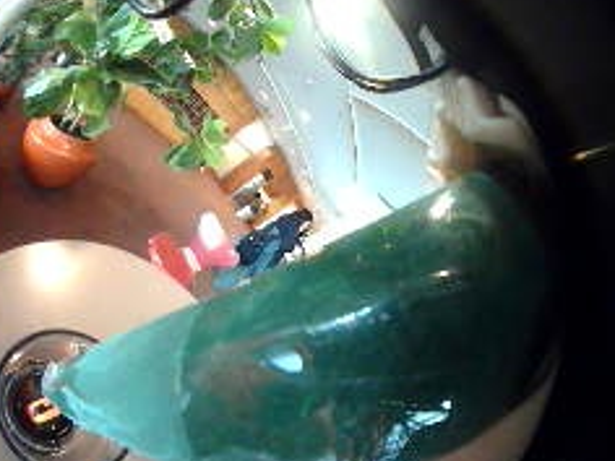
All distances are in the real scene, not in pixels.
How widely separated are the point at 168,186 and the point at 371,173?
3.512 metres

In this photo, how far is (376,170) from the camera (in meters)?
3.562

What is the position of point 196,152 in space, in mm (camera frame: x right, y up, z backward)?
(-891, 752, -1541)

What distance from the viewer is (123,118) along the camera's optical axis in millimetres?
2725

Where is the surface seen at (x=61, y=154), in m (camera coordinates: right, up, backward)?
(-1.389, 0.666, -0.565)

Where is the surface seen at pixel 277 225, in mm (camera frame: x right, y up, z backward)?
(-382, 74, -2631)

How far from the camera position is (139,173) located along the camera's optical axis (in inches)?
82.69

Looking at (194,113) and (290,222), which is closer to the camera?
(290,222)

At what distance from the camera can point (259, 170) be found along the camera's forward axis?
6.831m

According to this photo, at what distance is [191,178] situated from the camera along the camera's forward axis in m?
4.184

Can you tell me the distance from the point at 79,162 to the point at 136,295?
1.312 meters

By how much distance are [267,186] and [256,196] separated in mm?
513

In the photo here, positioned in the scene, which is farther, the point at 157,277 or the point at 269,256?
the point at 269,256

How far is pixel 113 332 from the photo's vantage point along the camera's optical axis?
8.88 inches

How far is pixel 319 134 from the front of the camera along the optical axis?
169.10 inches

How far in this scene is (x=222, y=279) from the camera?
2309 millimetres

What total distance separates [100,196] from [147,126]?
13.195ft

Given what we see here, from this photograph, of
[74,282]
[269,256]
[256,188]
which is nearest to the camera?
[74,282]

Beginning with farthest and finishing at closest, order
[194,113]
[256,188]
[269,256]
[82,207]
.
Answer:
[256,188]
[194,113]
[269,256]
[82,207]

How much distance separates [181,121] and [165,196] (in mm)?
1475

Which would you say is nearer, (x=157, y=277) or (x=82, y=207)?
(x=157, y=277)

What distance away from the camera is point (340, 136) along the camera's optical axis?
3779 millimetres

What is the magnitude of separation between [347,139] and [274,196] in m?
3.875
